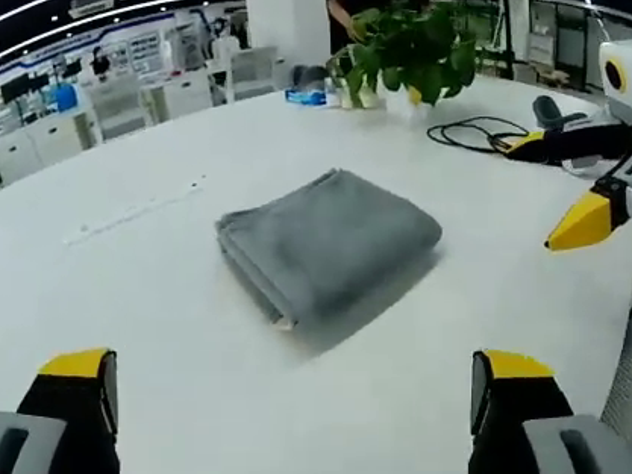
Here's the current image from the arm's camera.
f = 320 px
What's the camera depth reading for the white tabletop at pixel (212, 447) in cm? Leave out the unit.
17.4
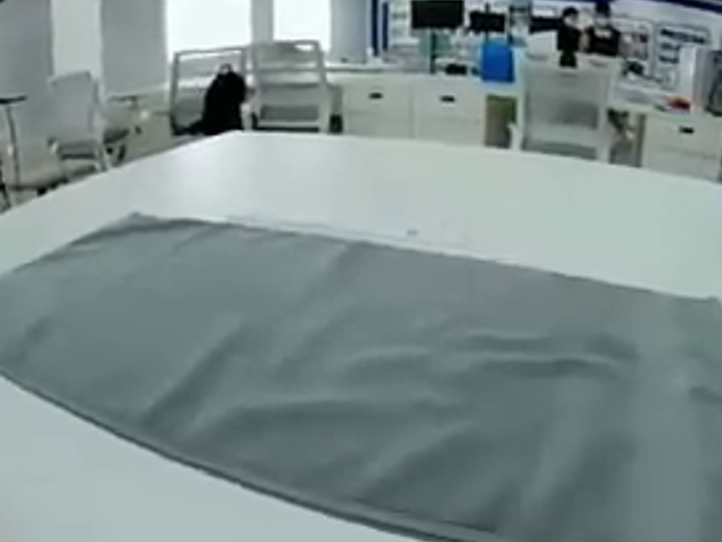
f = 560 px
What's the camera depth reading for the spot at (163, 293) in cm? Leave out the unit.
48.3
